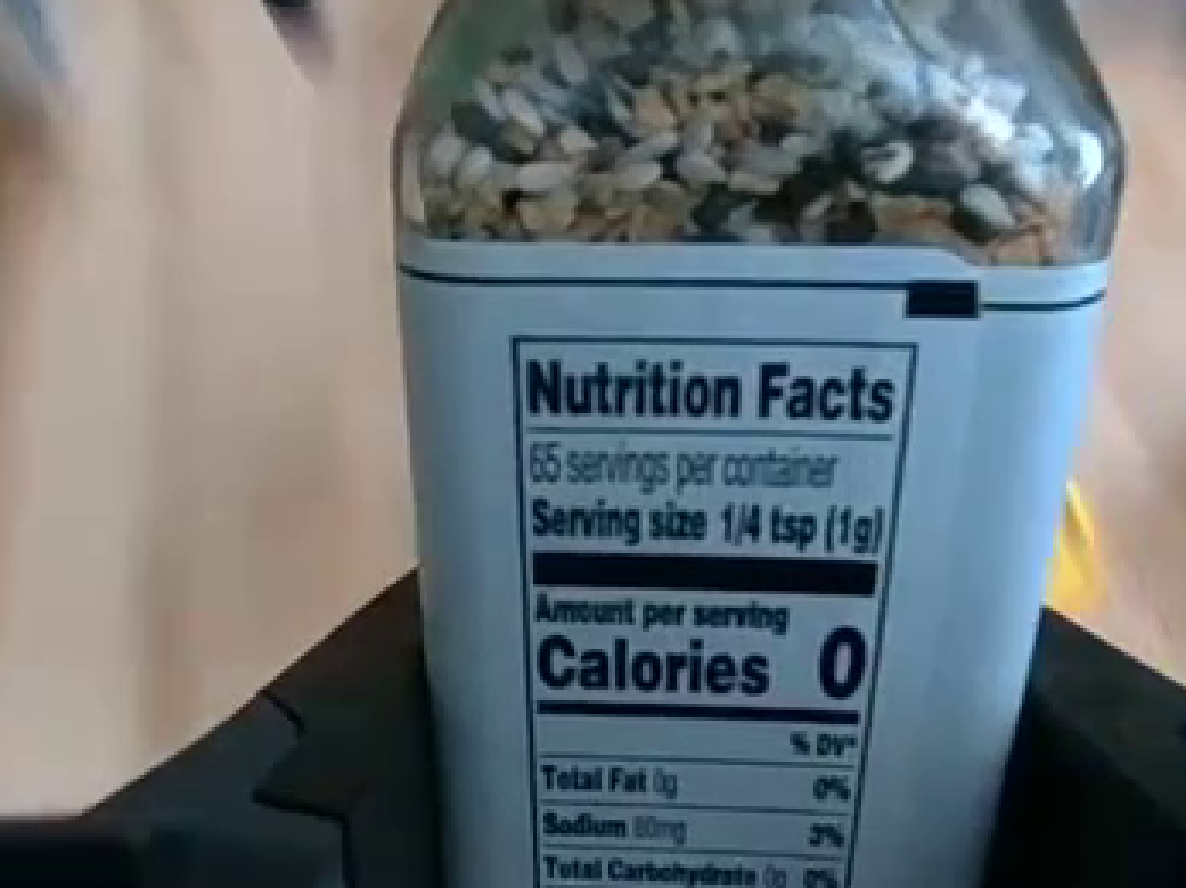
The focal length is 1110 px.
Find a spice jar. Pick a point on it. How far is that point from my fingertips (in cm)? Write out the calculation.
Where the fingertips would meet: pixel (705, 601), depth ≈ 10.9 cm
Spice jar: pixel (760, 138), depth ≈ 6.3 cm
Ahead = object depth - fingertip depth = 6.3 - 10.9 = -4.6 cm
Right of the fingertips ≈ -0.1 cm
Down from the fingertips ≈ -3.4 cm
Distance = sqrt(ahead^2 + right^2 + down^2) = sqrt((-4.6)^2 + (-0.1)^2 + (-3.4)^2) = 5.7 cm
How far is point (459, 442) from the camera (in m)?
0.07
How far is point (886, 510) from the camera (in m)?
0.07
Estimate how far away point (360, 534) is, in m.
0.32
